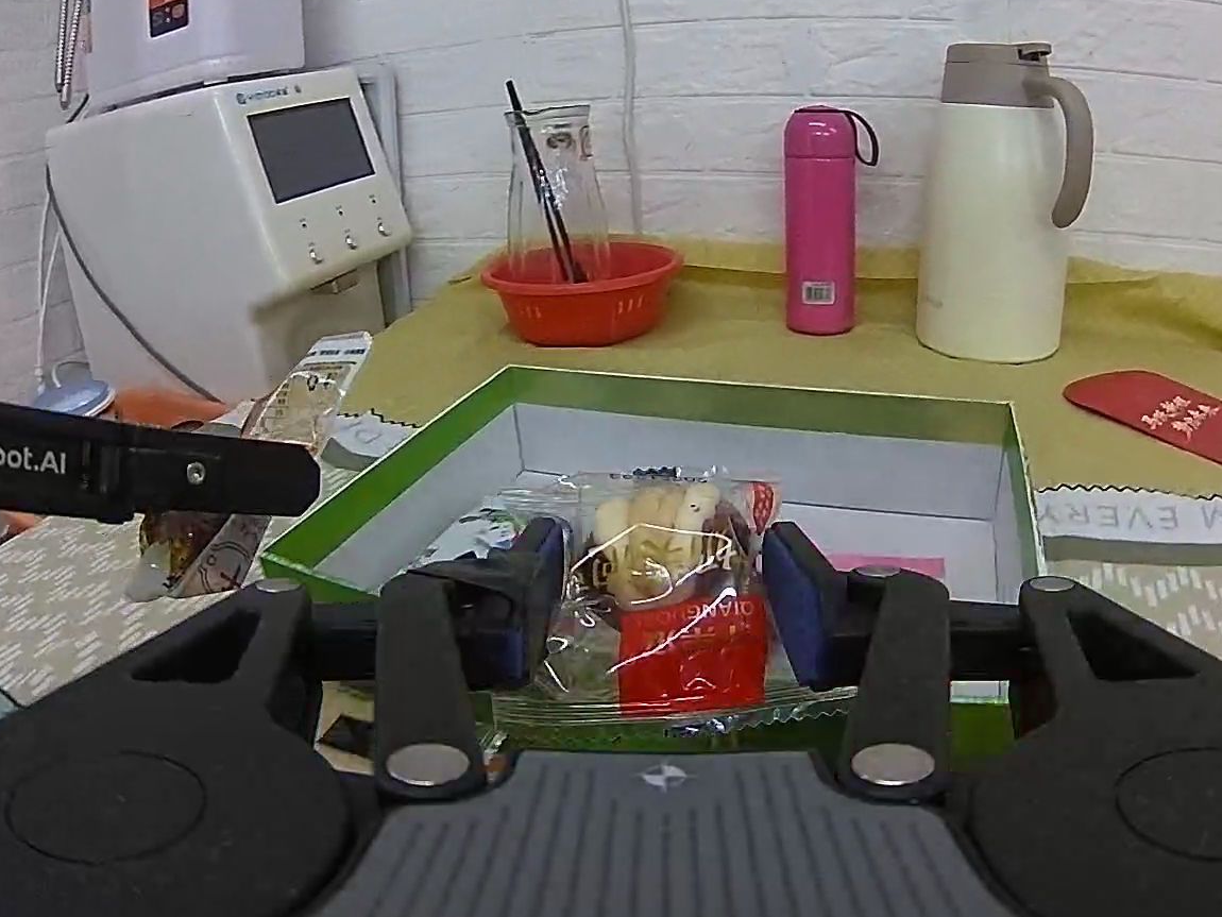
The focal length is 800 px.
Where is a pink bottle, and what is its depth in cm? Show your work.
Pixel: (819, 140)
Endpoints: (831, 107), (831, 334)
Size in pixels = 334 - 107 = 227 px
Actual size: about 20.2 cm
Depth = focal length * actual size / size in pixels = 800 * 20.2 / 227 = 71.2 cm
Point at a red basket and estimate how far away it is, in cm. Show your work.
Pixel: (612, 308)
Endpoints: (504, 307), (669, 284)
Size in pixels = sqrt((669 - 504)^2 + (307 - 284)^2) = 167 px
Actual size: about 14.9 cm
Depth = focal length * actual size / size in pixels = 800 * 14.9 / 167 = 71.4 cm
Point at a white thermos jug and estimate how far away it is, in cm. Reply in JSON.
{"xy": [1014, 165], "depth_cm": 57.6}
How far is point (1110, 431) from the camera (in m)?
0.480
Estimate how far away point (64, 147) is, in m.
0.765
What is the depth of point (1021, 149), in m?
0.572
